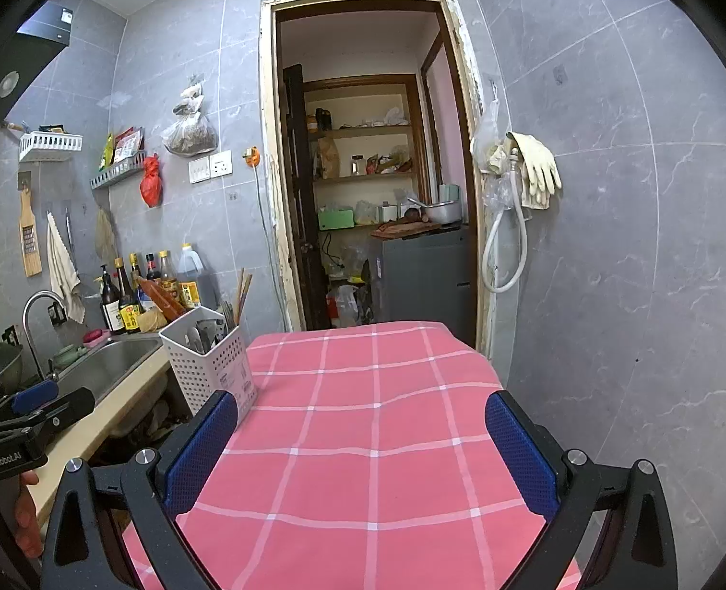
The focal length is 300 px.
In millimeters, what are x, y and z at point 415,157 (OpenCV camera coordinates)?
(396, -1046, 2042)

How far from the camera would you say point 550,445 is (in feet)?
0.22

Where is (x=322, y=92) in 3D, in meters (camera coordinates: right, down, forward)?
(-0.302, -1.573, 1.884)

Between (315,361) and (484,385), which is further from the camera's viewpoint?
(315,361)

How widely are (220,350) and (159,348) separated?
18.43 inches

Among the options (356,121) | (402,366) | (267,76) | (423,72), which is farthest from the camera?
(356,121)

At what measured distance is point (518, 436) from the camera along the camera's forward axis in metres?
0.08

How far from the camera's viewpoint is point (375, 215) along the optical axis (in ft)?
7.10

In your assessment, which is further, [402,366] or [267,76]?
[267,76]

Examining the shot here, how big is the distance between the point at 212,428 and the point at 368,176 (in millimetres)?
2266

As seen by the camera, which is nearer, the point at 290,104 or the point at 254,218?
the point at 254,218

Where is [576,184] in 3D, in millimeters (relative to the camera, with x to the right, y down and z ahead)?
(553, -294, 579)

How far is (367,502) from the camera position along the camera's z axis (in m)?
0.25

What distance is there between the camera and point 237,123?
2.704ft

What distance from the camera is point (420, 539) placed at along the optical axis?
0.652 feet

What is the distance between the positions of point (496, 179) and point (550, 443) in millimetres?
1000

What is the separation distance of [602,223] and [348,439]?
27.79 inches

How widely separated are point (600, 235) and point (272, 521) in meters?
0.82

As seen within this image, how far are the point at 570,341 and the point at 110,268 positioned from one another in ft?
4.98

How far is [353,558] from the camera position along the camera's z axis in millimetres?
184

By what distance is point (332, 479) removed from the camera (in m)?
0.28

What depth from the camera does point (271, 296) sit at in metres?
1.00

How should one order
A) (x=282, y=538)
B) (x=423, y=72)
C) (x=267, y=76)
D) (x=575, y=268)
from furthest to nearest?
(x=423, y=72), (x=267, y=76), (x=575, y=268), (x=282, y=538)
